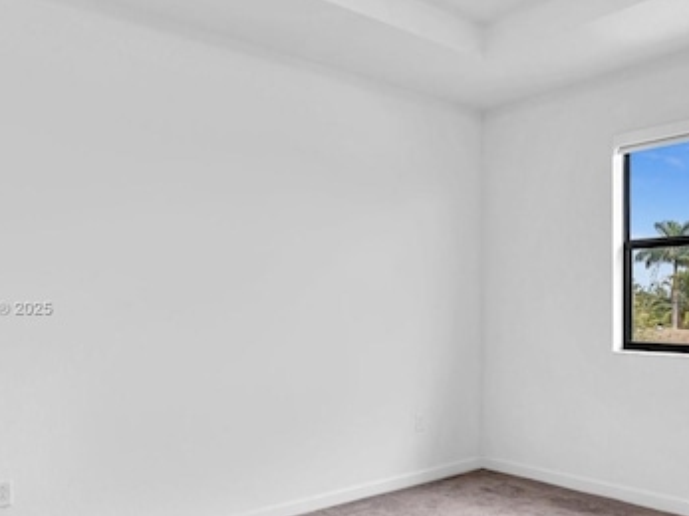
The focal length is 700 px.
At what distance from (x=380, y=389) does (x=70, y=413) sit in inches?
69.1

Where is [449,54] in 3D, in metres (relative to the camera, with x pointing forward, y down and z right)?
(3.88, -1.10, 0.59)

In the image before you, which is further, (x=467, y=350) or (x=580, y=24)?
(x=467, y=350)

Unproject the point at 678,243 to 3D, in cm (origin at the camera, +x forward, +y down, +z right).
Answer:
(381, -9, 191)

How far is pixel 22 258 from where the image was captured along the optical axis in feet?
10.3

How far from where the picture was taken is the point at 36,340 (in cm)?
315

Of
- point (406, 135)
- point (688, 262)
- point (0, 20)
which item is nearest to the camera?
point (0, 20)

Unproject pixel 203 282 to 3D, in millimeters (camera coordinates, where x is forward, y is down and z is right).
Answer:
(3604, 132, -686)

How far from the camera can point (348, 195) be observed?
419 cm

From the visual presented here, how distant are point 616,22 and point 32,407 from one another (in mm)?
3188

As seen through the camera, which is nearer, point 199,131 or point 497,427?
point 199,131

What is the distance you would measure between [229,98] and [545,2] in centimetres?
170

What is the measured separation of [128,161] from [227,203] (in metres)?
0.51

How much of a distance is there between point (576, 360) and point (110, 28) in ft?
10.1

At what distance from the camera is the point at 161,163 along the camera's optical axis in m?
3.52

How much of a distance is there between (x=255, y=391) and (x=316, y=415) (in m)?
0.42

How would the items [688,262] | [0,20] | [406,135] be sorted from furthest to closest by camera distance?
[406,135]
[688,262]
[0,20]

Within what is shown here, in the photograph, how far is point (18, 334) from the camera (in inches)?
123

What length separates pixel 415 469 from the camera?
4.40 meters

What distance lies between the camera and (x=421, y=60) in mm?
3990

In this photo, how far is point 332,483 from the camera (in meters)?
3.99

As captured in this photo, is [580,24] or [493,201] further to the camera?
[493,201]

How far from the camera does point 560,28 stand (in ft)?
11.6
